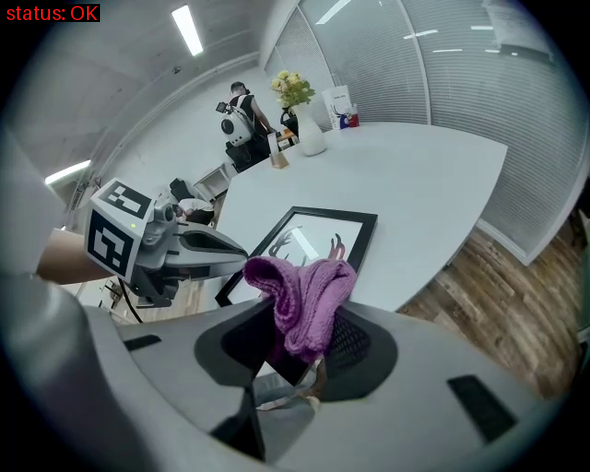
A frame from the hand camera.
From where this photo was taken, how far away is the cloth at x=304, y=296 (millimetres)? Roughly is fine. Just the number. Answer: 88
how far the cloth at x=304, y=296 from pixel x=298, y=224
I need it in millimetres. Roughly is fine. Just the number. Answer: 149
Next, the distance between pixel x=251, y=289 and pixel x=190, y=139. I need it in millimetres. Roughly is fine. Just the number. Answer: 4385
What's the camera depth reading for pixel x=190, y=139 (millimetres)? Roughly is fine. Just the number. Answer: 2645
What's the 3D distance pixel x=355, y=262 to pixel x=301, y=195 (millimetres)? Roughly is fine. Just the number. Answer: 210
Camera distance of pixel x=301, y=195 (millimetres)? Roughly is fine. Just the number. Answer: 309
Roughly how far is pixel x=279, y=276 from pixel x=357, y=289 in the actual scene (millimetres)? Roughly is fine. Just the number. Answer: 86
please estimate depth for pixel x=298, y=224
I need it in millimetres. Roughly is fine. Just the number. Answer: 226
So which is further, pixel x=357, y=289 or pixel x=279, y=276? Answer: pixel x=357, y=289
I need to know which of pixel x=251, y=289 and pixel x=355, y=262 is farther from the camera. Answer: pixel x=251, y=289
